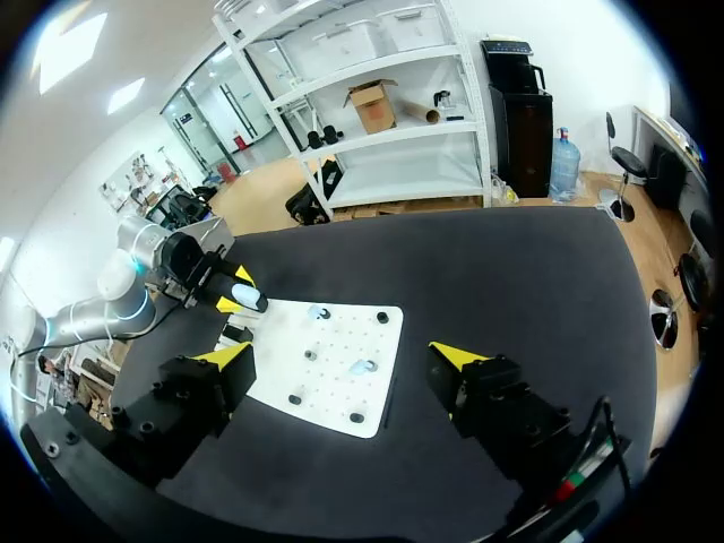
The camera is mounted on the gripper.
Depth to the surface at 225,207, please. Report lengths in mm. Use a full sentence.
From where the picture was taken, the surface at 225,207 is about 3077 mm away.
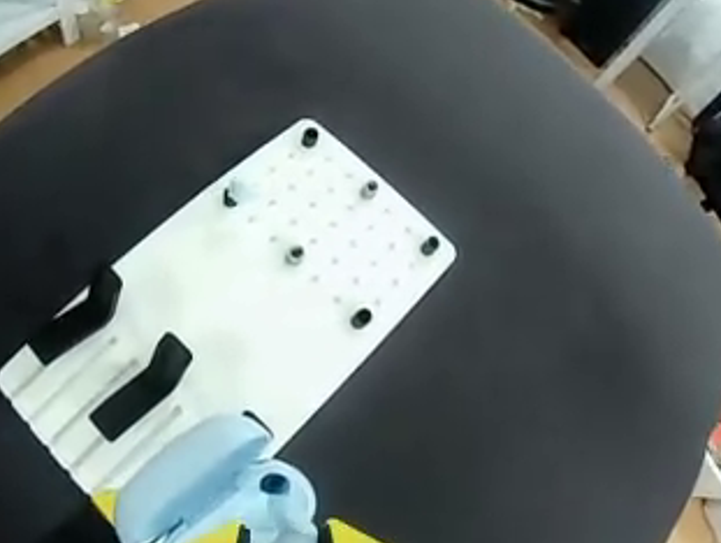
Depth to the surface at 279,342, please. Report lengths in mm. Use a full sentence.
From where the picture was taken, the surface at 279,342 is about 302 mm away.
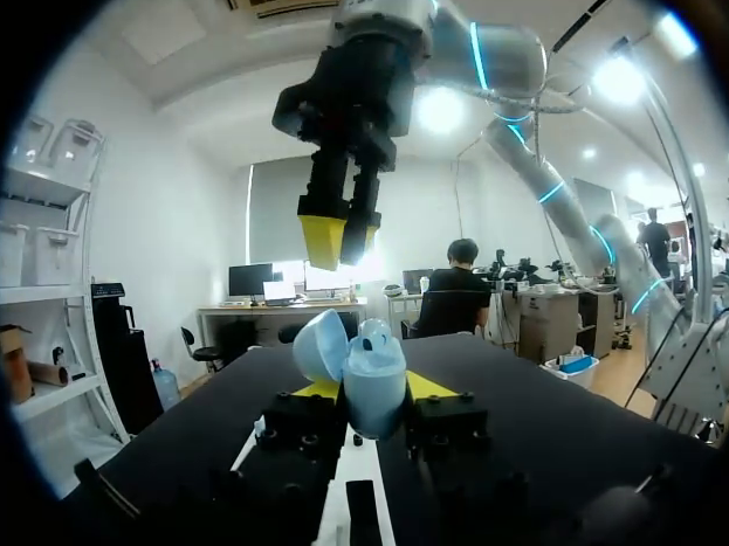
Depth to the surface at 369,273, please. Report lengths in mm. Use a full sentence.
From where the picture was taken, the surface at 369,273 is about 2554 mm away.
